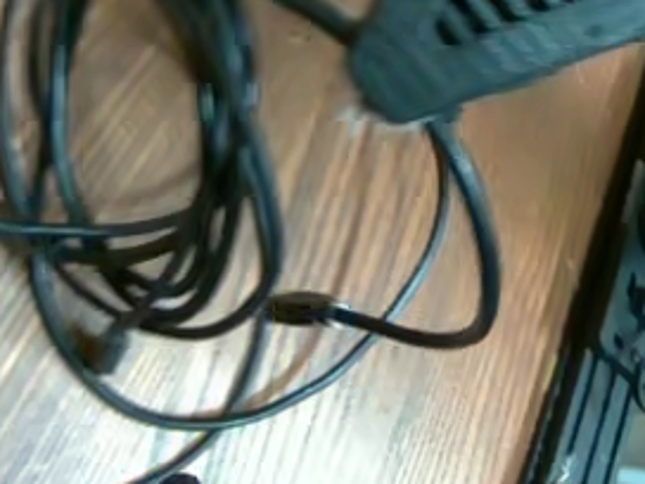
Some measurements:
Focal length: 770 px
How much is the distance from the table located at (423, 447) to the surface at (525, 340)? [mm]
approx. 91 mm
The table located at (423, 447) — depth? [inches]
approx. 14.4 in
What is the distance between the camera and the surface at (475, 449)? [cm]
approx. 38.6 cm
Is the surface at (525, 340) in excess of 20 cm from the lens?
yes
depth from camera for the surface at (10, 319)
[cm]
approx. 26.2 cm
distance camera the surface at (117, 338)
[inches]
approx. 11.1 in
